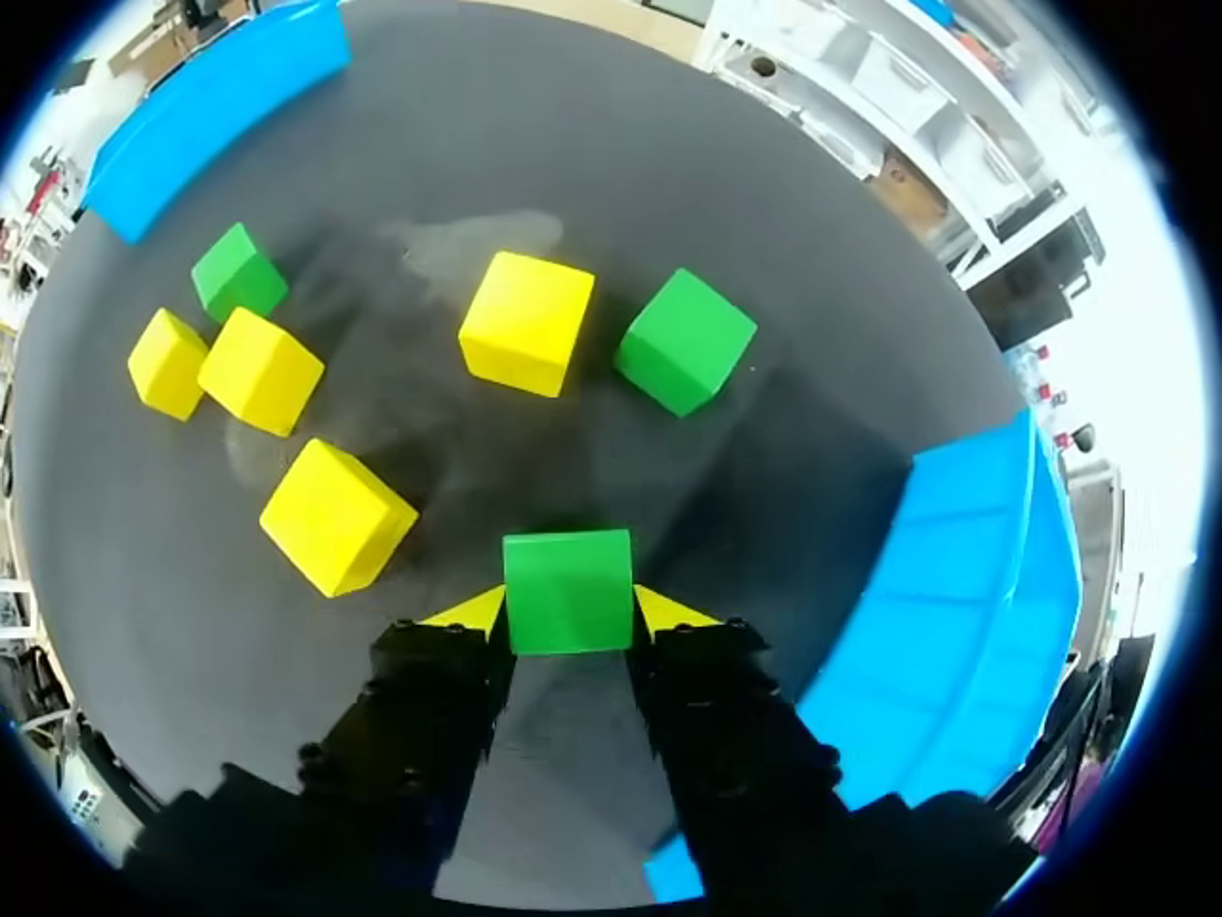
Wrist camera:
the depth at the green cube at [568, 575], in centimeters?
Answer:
approx. 8.7 centimeters
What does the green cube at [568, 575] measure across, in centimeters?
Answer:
approx. 2.9 centimeters
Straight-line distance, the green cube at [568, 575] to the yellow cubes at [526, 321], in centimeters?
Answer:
approx. 6.2 centimeters
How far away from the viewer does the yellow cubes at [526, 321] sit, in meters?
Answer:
approx. 0.098 meters
